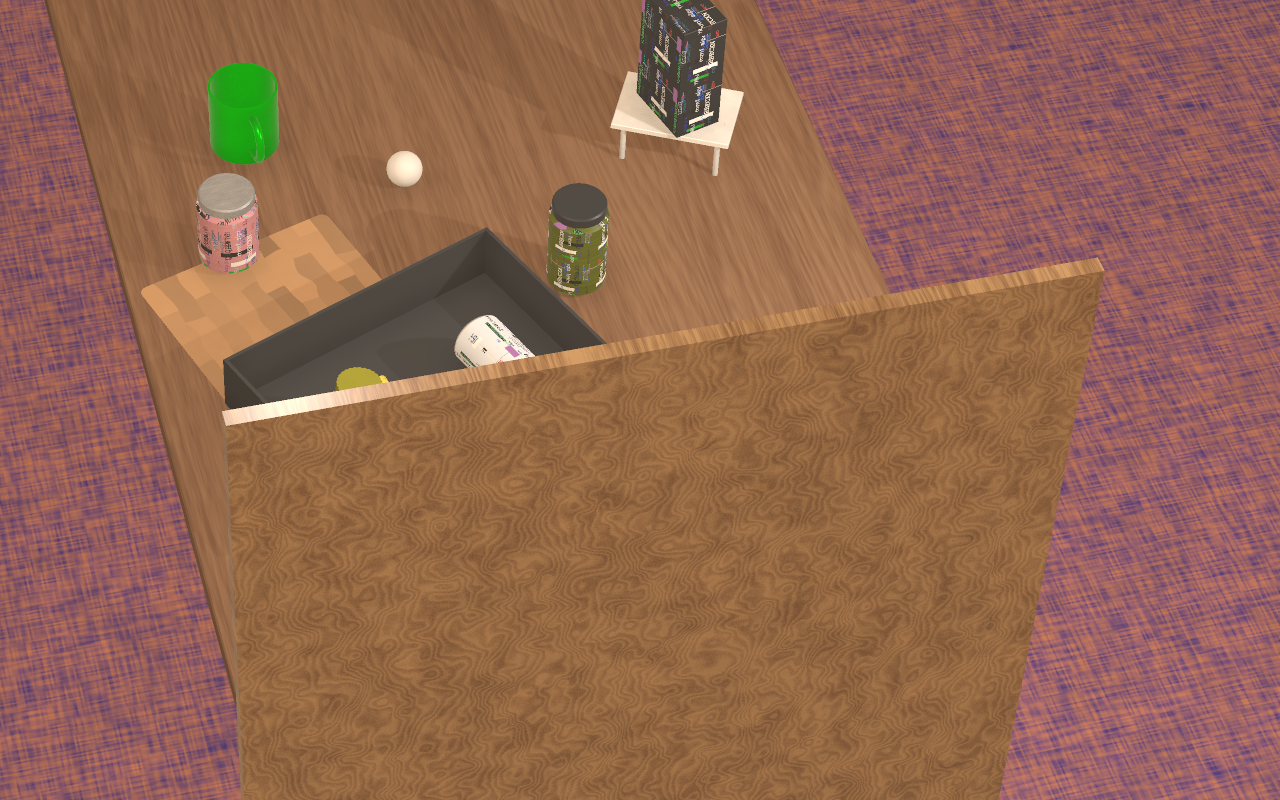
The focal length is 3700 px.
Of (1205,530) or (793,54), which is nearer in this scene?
(1205,530)

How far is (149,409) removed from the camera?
218.29 inches

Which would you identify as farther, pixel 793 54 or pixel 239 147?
pixel 793 54

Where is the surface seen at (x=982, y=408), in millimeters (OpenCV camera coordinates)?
(364, 9, 3934)

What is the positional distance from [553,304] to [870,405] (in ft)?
2.085

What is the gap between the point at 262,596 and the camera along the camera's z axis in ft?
12.544

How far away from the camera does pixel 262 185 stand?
15.091ft

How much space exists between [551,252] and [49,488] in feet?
4.162

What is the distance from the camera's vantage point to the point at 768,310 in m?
4.496

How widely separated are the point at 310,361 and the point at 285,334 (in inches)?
2.96

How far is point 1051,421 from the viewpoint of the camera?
3984mm

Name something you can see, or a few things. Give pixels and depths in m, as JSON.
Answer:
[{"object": "jar", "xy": [227, 223], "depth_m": 4.424}, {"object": "mug", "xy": [243, 113], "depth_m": 4.560}]

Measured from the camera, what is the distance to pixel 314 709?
13.076 ft

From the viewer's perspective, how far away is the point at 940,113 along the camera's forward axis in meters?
6.076

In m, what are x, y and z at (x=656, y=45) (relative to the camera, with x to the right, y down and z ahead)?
(0.020, -0.436, 4.555)

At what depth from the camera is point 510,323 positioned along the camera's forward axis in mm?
4454

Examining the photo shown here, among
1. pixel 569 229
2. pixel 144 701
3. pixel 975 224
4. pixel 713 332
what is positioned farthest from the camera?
pixel 975 224

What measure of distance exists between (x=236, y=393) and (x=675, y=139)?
0.677m
